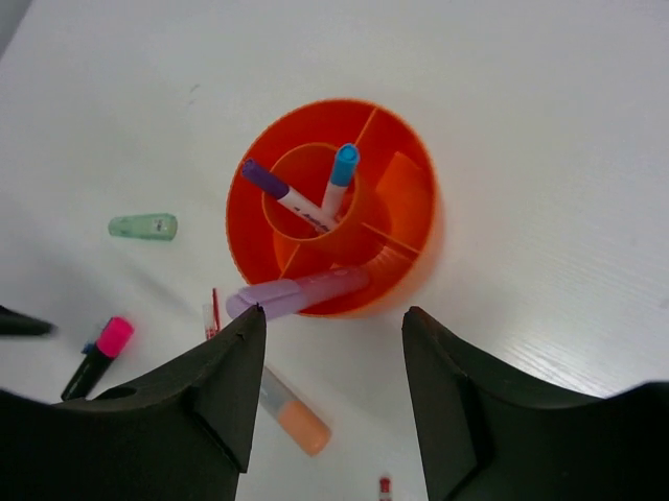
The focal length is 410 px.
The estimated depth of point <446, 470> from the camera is 3.6 in.
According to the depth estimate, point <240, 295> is 9.6 in from the camera.
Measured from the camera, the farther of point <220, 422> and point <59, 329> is point <59, 329>.
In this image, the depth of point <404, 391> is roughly 12.7 in.
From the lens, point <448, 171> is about 13.5 in away.
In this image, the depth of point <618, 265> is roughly 11.5 in.
